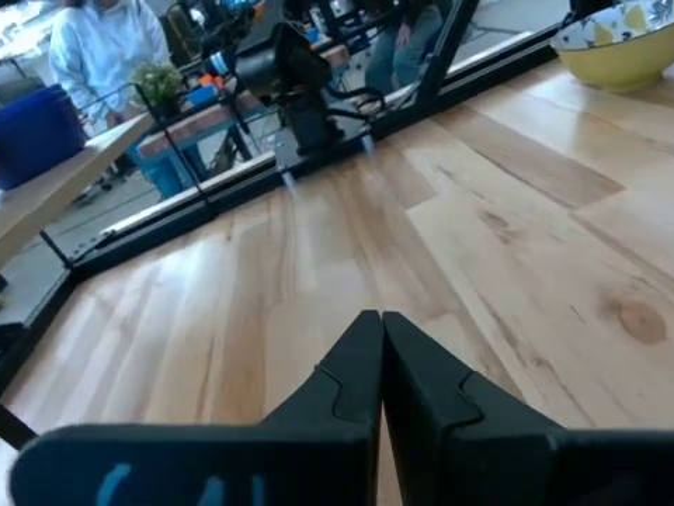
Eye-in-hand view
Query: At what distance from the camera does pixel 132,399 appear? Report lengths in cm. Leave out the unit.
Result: 32.9
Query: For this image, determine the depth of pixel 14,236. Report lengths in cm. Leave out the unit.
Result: 24.7
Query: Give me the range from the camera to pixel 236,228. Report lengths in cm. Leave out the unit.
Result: 52.9
